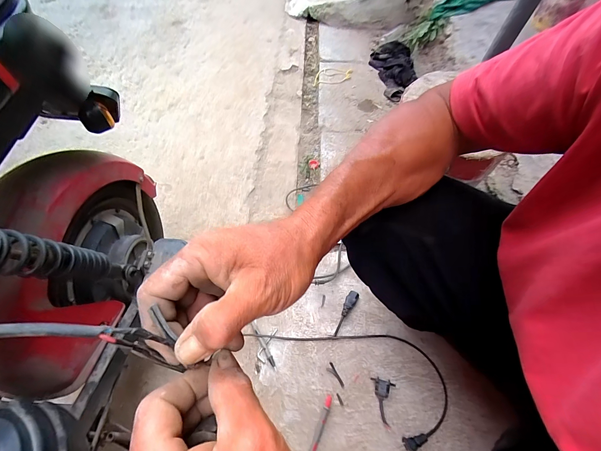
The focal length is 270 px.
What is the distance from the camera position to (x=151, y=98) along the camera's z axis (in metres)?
1.19

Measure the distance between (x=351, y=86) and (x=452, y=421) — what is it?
4.304 ft

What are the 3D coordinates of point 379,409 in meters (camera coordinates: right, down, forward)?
(0.150, 0.350, 0.523)

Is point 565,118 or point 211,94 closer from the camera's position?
point 565,118

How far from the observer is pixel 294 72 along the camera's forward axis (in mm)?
1360

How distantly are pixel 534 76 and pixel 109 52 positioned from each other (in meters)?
1.81

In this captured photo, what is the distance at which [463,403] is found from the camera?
1.687ft

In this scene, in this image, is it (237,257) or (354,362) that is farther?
(354,362)

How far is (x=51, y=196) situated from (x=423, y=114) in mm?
451

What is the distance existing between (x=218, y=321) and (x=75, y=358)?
38.3 cm

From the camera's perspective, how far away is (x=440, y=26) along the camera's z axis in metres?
1.40

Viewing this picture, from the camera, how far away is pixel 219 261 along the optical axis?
175 mm

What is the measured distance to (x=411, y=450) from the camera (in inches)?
18.58

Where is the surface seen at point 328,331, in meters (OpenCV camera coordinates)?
(0.063, 0.239, 0.616)

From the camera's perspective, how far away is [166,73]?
125.9 centimetres

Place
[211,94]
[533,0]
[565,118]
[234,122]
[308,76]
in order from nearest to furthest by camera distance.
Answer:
1. [565,118]
2. [533,0]
3. [234,122]
4. [211,94]
5. [308,76]

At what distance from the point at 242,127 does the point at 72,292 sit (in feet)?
2.74

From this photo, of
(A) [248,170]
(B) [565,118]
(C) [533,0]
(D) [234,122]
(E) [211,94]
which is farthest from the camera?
(E) [211,94]

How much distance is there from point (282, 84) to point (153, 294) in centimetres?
134.4

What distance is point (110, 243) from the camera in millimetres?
472

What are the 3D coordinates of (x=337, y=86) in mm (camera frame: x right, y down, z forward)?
(174, -665, 1310)

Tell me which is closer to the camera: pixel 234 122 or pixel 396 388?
pixel 396 388

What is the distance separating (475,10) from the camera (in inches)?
53.22
